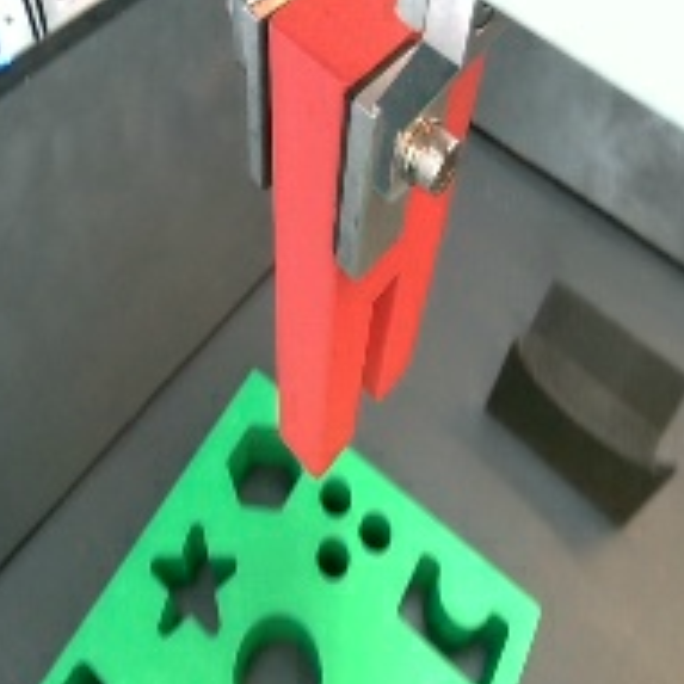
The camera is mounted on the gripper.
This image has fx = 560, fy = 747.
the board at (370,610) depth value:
14.2 inches
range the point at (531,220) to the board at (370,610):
14.2 inches
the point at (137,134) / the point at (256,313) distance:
6.1 inches
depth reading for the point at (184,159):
18.4 inches
